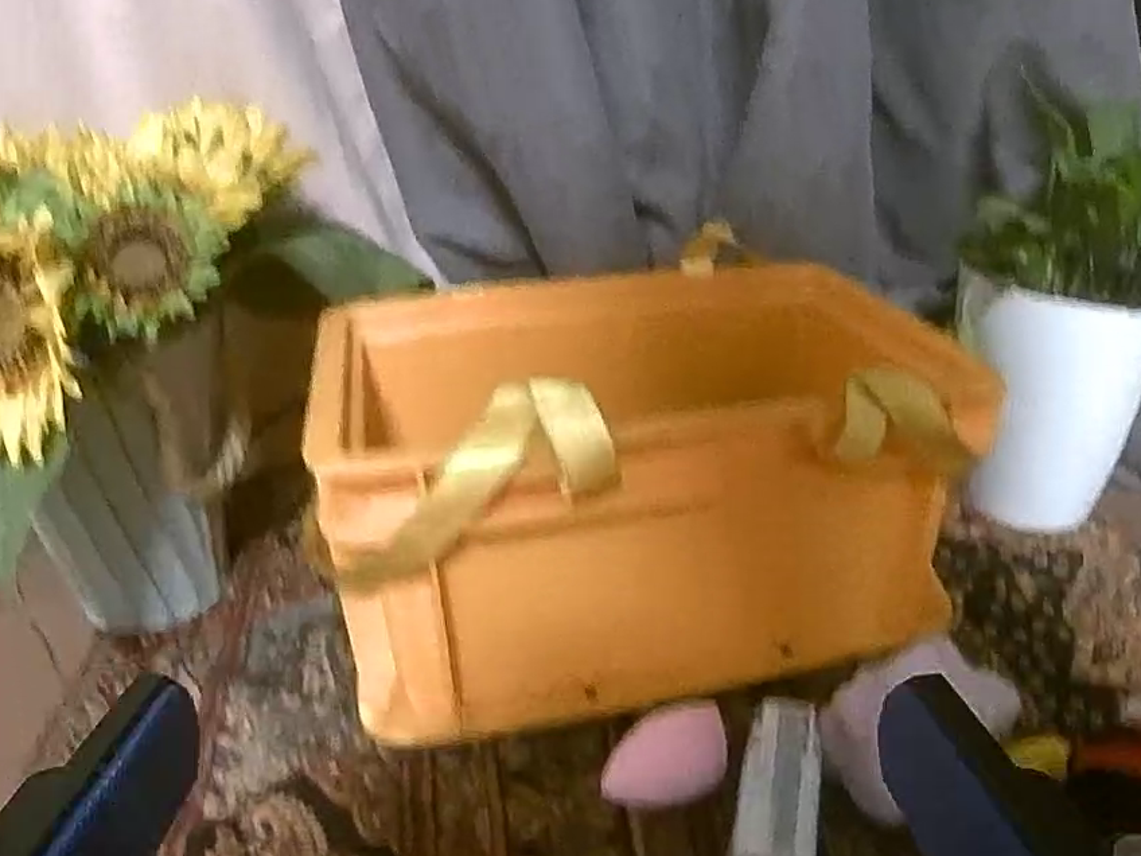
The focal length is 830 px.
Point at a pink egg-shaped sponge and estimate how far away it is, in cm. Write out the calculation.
Pixel: (670, 761)
Edge pixels: (604, 766), (727, 746)
Apparent size = sqrt((727 - 604)**2 + (766 - 746)**2) = 125 px
Real size ~ 4.8 cm
Distance from the camera = focal length * real size / apparent size = 830 * 4.8 / 125 = 31.9 cm
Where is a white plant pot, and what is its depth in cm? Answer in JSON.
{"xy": [1074, 365], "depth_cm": 39.7}
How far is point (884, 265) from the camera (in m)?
0.617
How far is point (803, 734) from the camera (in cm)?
27.4
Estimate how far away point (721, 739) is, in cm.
30.1
